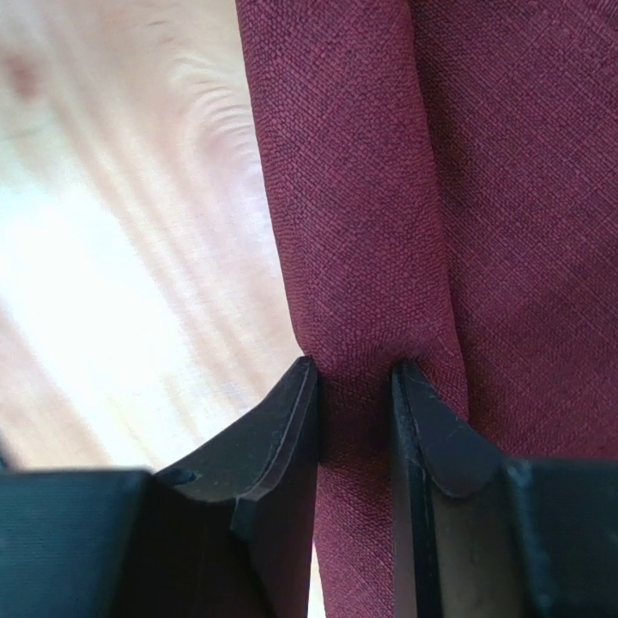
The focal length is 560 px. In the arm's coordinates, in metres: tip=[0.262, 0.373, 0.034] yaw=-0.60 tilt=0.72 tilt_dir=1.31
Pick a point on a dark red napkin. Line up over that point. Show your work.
Dark red napkin: pixel (567, 230)
Going straight down, the gripper lands at: (350, 370)
Offset right in the image ≈ 0.053 m
Offset up in the image ≈ 0.038 m
Image right, in the arm's axes = (cos(yaw), sin(yaw)) = (cos(-0.60), sin(-0.60)) = (0.825, -0.565)
Image up, in the arm's axes = (-sin(yaw), cos(yaw)) = (0.565, 0.825)
Move = offset right × image right + offset up × image up = 0.053 × (0.825, -0.565) + 0.038 × (0.565, 0.825) = (0.065, 0.001) m
Target = tip + move = (0.262, 0.373) + (0.065, 0.001) = (0.327, 0.374) m
Distance to move = √(0.065² + 0.001²) = 0.065 m
Lined up before moving (within 0.02 m)? 0.065 ≥ 0.02, so no
